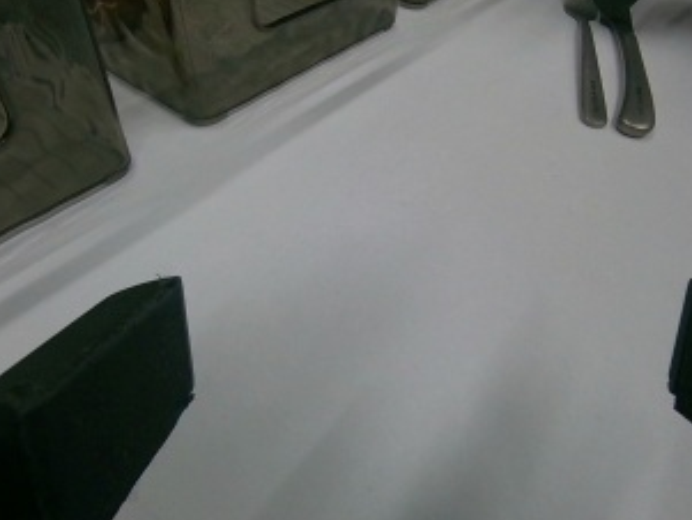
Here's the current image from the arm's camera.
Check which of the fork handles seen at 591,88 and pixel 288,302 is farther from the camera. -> the fork handles seen at 591,88
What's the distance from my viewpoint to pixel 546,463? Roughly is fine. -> ~13 centimetres
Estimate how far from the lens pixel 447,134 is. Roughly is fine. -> ~23 centimetres
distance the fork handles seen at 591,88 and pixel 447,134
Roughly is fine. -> ~10 centimetres
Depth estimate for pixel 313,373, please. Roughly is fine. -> ~15 centimetres
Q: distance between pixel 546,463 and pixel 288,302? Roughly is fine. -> ~9 centimetres
